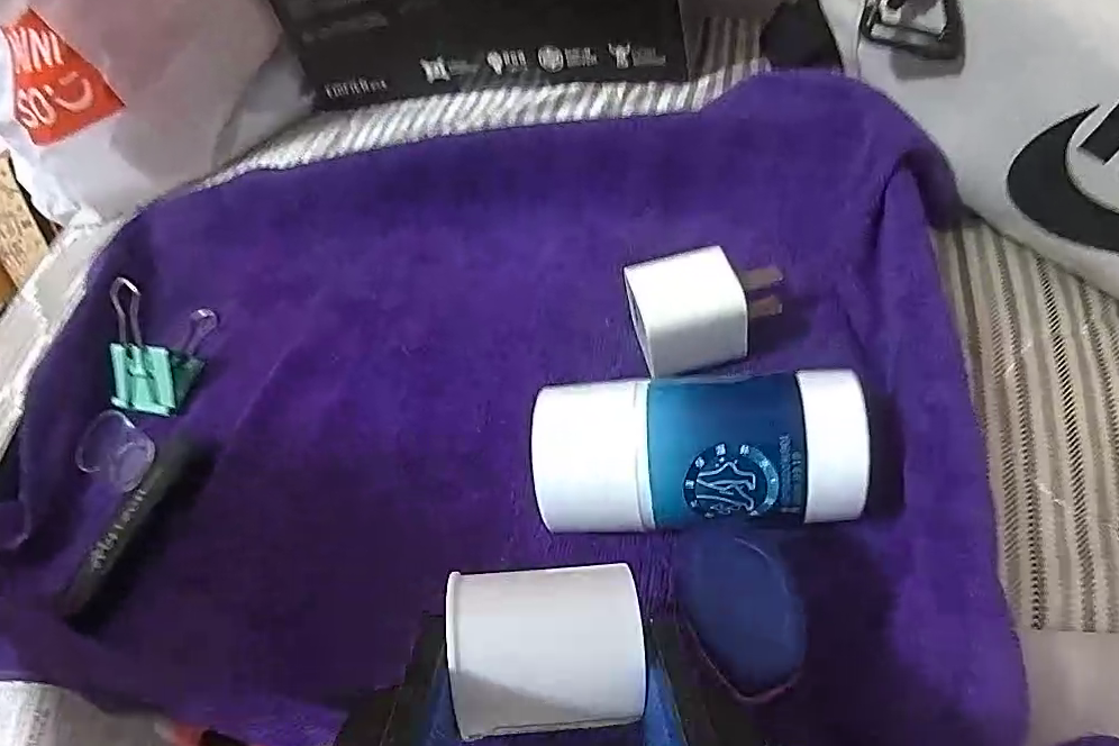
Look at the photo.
> Considering only the white charger cube at pixel 690,311 and the white cylinder at pixel 546,654, is the white charger cube at pixel 690,311 in the foreground or the background?
the background
> If this photo were flipped upside down, would the white cylinder at pixel 546,654 appear below the white charger cube at pixel 690,311?
no
